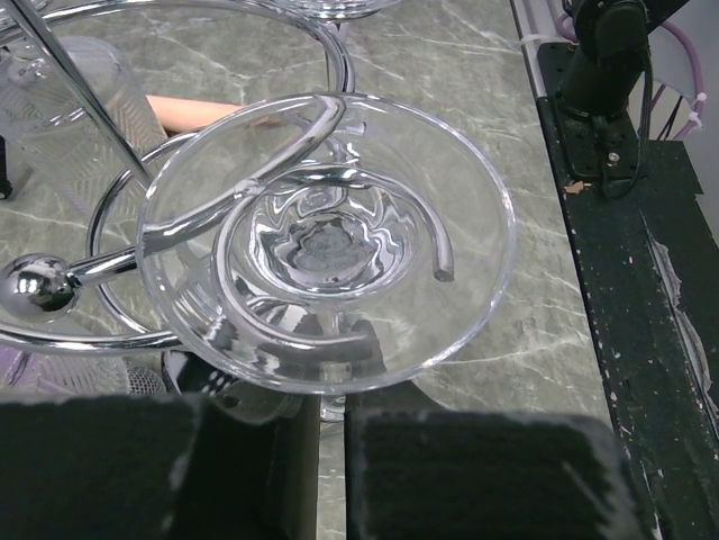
- the point at [544, 214] z distance from camera: 39.3 cm
- the point at [576, 271] z distance from camera: 36.6 cm
- the point at [651, 167] z distance from camera: 40.7 cm
- the point at [630, 64] z distance from camera: 37.2 cm
- the point at [569, 398] z distance from camera: 31.3 cm
- the point at [642, 91] z distance from camera: 41.5 cm
- sensor-to-point at [460, 385] distance: 32.1 cm
